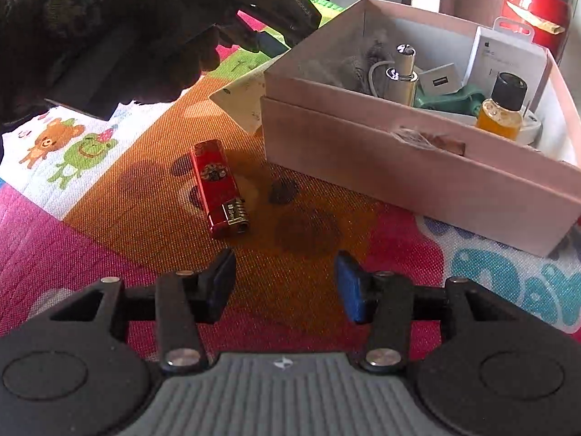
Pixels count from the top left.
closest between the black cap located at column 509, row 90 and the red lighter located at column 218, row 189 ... black cap
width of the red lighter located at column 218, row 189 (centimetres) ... 2.4
